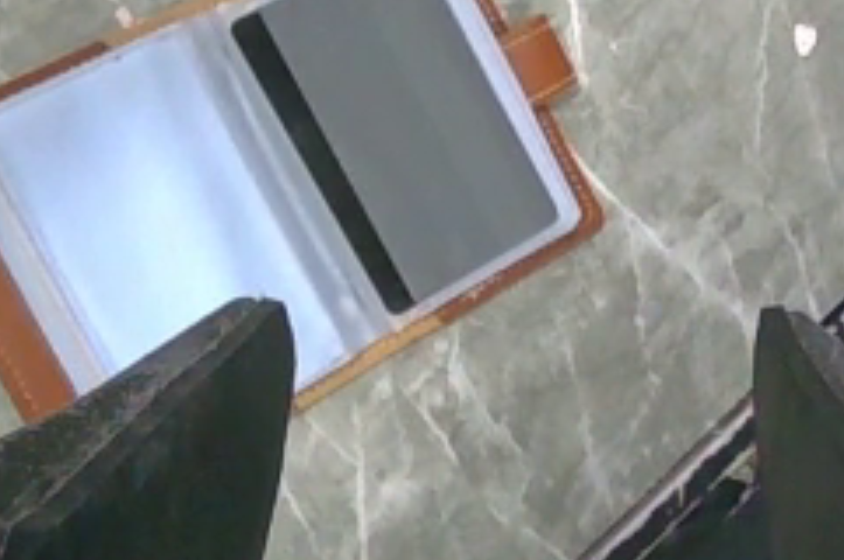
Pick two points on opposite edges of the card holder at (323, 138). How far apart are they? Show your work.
Actual span ≈ 10.3 cm
Edges: (177, 8), (346, 381)
Span in the image = √((346 − 177)² + (381 − 8)²) = 409 px
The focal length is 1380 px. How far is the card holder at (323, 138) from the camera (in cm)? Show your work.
Depth = focal length × actual span / span in the image = 1380 × 10.3 / 409 = 34.8 cm
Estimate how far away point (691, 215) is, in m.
0.409
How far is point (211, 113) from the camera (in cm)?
33.8
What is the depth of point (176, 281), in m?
0.331
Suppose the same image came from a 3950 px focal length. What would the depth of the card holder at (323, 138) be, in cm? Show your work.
Depth = focal length × actual span / span in the image = 3950 × 10.3 / 409 = 99.5 cm
